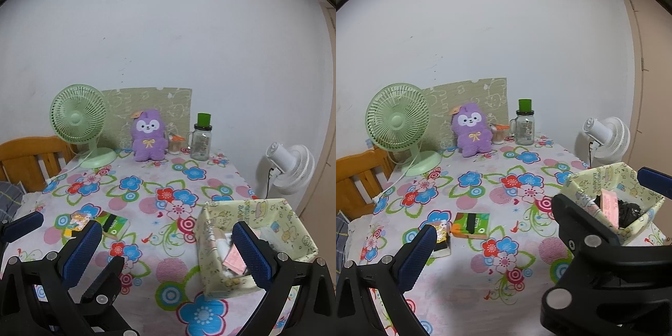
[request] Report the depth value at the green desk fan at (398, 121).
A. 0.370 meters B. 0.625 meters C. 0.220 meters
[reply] A
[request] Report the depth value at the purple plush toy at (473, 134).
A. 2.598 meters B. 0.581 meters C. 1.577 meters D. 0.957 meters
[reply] B
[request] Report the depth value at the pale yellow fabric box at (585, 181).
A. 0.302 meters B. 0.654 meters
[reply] A
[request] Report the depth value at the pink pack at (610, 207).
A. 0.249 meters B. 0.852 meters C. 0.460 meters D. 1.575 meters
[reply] A
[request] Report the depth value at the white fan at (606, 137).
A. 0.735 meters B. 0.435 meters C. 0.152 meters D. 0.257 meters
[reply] A
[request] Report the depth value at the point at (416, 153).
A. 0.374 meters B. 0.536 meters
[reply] B
